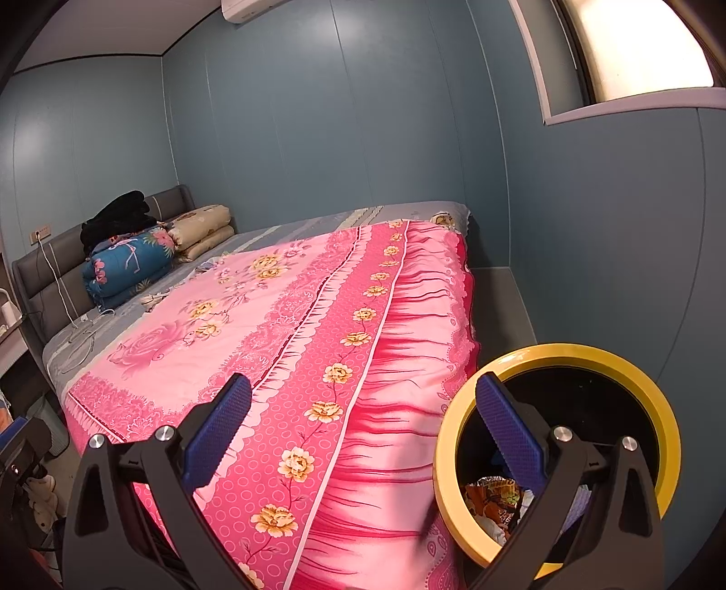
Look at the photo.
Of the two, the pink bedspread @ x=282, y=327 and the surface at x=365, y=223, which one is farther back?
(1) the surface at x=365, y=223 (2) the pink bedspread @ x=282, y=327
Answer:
1
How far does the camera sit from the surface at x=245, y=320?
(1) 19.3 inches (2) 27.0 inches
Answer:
2
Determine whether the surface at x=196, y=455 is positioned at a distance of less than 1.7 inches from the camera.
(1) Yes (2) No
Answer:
2
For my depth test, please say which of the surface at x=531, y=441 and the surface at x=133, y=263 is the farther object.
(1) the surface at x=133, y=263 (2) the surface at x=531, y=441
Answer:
1
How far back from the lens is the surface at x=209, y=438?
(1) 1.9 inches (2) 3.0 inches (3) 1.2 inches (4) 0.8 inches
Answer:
2
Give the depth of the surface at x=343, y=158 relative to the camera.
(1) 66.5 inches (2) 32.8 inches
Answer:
1
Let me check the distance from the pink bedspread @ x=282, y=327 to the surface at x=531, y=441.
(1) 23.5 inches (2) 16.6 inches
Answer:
1
